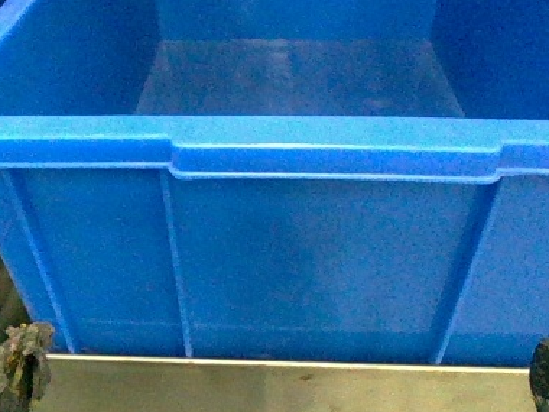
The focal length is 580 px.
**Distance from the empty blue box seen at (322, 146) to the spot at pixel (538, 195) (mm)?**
96 millimetres

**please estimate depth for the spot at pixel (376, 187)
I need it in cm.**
23.6 centimetres

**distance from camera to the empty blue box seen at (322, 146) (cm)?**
20.8 centimetres

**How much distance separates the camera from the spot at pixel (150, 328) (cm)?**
30.4 centimetres

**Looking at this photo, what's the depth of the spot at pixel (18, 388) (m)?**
0.086 metres

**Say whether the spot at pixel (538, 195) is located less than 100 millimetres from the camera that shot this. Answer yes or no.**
no

